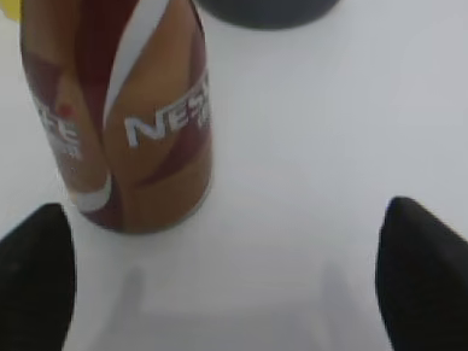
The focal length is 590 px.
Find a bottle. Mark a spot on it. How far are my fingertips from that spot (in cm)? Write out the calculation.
Where the fingertips would meet: at (228, 250), depth ≈ 12.1 cm
Bottle: at (112, 39), depth ≈ 15.1 cm
Ahead = object depth - fingertip depth = 15.1 - 12.1 = 3.0 cm
Right of the fingertips ≈ -3.0 cm
Down from the fingertips ≈ -4.8 cm
Straight-line distance = √(ahead² + right² + down²) = √(3.0² + (-3.0)² + (-4.8)²) = 6.4 cm
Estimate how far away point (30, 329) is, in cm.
9.8
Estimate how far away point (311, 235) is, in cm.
21.0
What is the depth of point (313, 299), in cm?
19.4
